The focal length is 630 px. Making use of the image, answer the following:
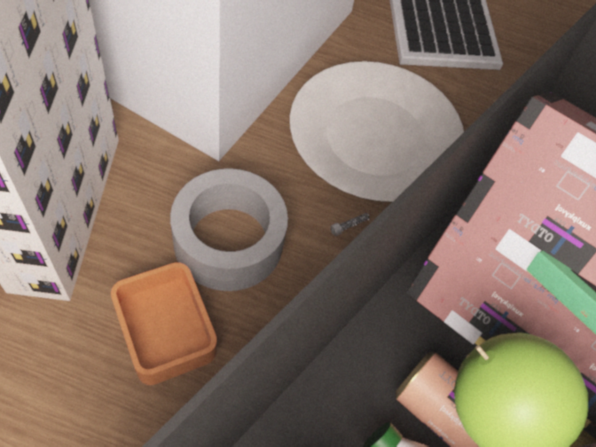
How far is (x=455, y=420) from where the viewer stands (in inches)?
20.42

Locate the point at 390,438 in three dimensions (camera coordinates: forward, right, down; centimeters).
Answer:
(48.6, 7.1, 16.5)

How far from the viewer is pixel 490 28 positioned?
0.824 meters

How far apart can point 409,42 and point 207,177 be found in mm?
338

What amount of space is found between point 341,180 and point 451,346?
0.203 m

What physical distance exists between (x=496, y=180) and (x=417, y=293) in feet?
0.396

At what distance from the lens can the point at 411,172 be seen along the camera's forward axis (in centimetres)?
69.9

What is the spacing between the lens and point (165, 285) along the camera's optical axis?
1.977 ft

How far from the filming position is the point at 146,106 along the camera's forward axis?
26.99 inches

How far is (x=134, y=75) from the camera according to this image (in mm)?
653

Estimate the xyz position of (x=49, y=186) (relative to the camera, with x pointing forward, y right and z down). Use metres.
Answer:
(0.492, -0.193, -0.029)

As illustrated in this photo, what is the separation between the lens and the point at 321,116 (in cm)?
72.5

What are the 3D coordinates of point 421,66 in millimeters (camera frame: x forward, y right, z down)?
(795, 155, -197)

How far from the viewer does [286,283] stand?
2.037ft

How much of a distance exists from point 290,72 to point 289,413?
39.3cm

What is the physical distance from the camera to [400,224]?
46.6cm

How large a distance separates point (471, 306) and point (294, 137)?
0.278 meters

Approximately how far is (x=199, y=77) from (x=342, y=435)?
35.0 cm
